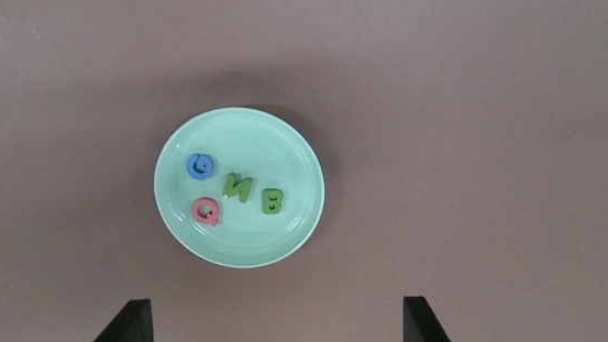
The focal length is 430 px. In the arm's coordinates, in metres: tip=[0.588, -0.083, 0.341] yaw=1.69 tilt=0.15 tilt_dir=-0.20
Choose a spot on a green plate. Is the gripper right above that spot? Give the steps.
Green plate: pixel (265, 223)
Spot straight below the gripper: (306, 125)
Gap right in the image ≈ -0.053 m
Gap up in the image ≈ -0.124 m
Image right, in the arm's axes = (cos(yaw), sin(yaw)) = (cos(1.69), sin(1.69)) = (-0.119, 0.993)
Image up, in the arm's axes = (-sin(yaw), cos(yaw)) = (-0.993, -0.119)
Move = gap right × image right + gap up × image up = -0.053 × (-0.119, 0.993) + (-0.124) × (-0.993, -0.119) = (0.129, -0.038) m
New position = tip + move = (0.588, -0.083) + (0.129, -0.038) = (0.717, -0.121) m
Distance to move = √(0.129² + (-0.038)²) = 0.134 m
Lined up (within 0.02 m)? 0.134 ≥ 0.02, so no
